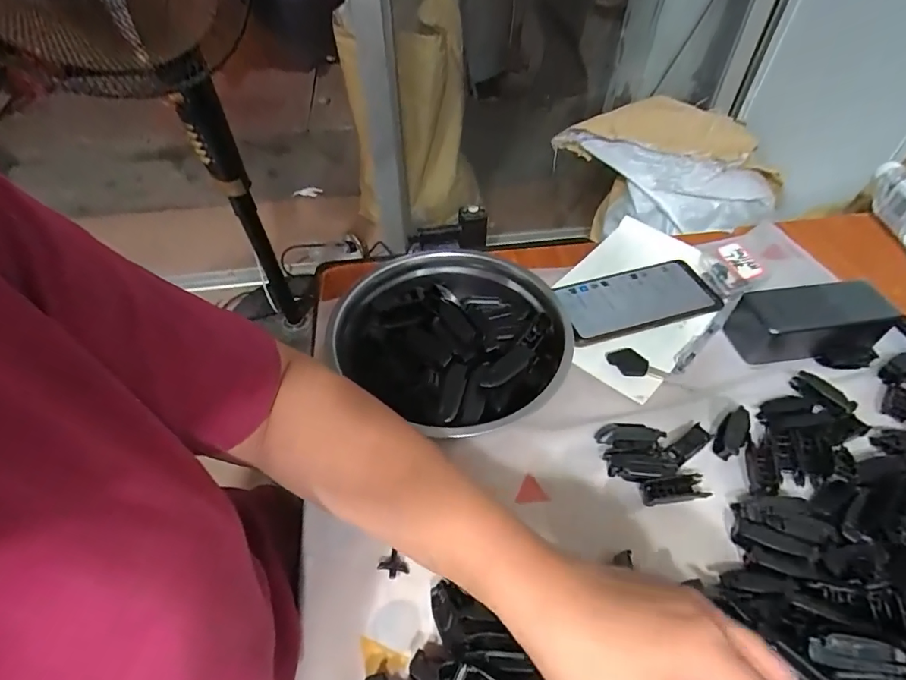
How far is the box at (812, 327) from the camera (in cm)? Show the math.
Edges: (724, 332), (898, 311)
Physical size across the view ≈ 16.5 cm
Size in pixels = √((898 − 724)² + (332 − 311)²) = 175 px
Focal length ≈ 480 px
Distance from the camera = focal length × physical size ÷ size in pixels = 480 × 16.5 ÷ 175 = 45.3 cm
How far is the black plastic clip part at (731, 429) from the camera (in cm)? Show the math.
Edges: (748, 411), (716, 455)
Physical size across the view ≈ 4.6 cm
Size in pixels = √((748 − 716)² + (455 − 411)²) = 54 px
Distance from the camera = focal length × physical size ÷ size in pixels = 480 × 4.6 ÷ 54 = 40.9 cm
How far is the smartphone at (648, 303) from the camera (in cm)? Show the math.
Edges: (568, 317), (704, 281)
Physical size across the view ≈ 14.5 cm
Size in pixels = √((704 − 568)² + (317 − 281)²) = 141 px
Distance from the camera = focal length × physical size ÷ size in pixels = 480 × 14.5 ÷ 141 = 49.4 cm
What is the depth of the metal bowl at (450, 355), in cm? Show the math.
Edges: (326, 339), (574, 339)
Physical size across the view ≈ 22.6 cm
Size in pixels = 574 − 326 = 248 px
Distance from the camera = focal length × physical size ÷ size in pixels = 480 × 22.6 ÷ 248 = 43.7 cm
